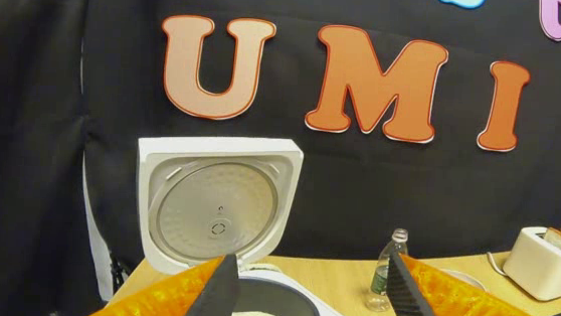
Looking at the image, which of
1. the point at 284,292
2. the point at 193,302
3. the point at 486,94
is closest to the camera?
the point at 193,302

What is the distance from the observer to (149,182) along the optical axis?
1.249 feet

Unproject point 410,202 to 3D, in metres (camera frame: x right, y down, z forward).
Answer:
(0.375, 0.154, 0.876)

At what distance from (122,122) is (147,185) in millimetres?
637

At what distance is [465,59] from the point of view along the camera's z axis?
762mm

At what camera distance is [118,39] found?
83.3 cm

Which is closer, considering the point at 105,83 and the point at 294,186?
the point at 294,186

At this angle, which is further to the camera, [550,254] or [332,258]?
[332,258]

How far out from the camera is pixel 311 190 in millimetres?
892

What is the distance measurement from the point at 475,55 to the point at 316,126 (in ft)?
1.715

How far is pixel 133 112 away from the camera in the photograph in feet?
2.944

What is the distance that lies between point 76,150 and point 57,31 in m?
0.408

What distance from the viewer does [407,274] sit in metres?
0.125

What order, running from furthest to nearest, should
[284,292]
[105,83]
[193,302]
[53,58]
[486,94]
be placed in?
[105,83]
[486,94]
[53,58]
[284,292]
[193,302]

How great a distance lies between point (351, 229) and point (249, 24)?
718 mm

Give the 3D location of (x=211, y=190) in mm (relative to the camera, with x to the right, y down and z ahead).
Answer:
(-96, 52, 440)

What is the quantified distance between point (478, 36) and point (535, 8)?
0.980 ft

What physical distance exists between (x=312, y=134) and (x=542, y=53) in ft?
2.678

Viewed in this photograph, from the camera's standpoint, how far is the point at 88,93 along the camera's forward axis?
873 mm

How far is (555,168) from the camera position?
0.807 metres

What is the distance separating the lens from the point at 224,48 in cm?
82.0

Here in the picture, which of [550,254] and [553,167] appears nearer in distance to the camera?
[550,254]

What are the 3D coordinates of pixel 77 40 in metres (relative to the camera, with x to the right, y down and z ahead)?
(-0.639, -0.387, 0.789)
